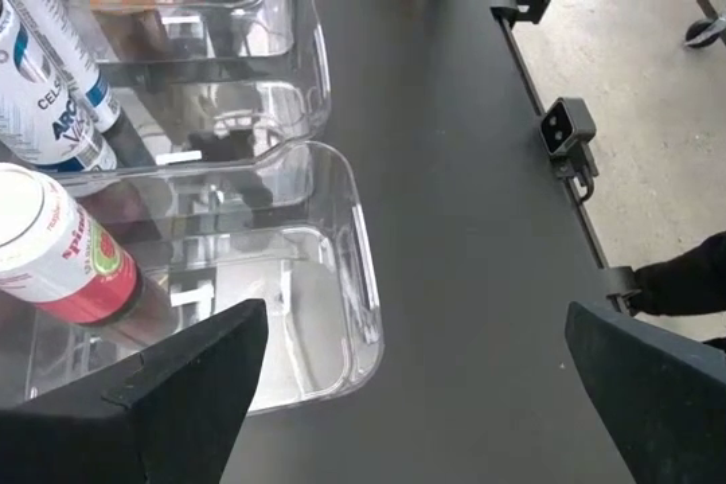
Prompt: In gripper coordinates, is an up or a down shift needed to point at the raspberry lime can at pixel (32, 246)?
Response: Down

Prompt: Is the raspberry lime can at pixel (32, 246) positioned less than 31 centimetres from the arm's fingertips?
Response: Yep

